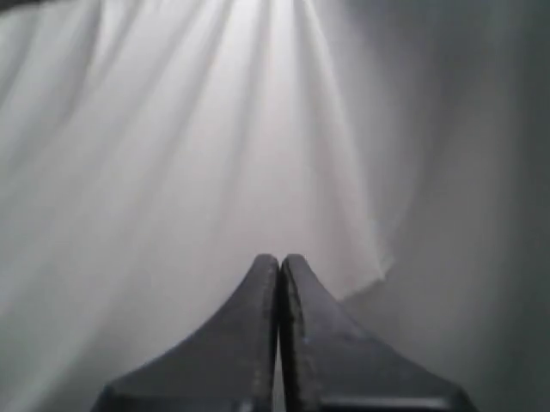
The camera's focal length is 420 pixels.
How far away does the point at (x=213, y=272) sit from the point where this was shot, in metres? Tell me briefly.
0.871 metres, roughly.

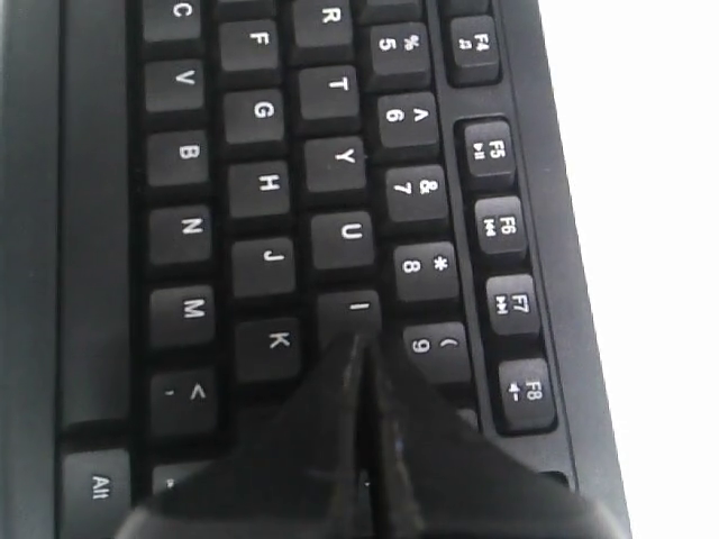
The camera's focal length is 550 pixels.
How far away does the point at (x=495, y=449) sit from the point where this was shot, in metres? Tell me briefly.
0.072 metres, roughly.

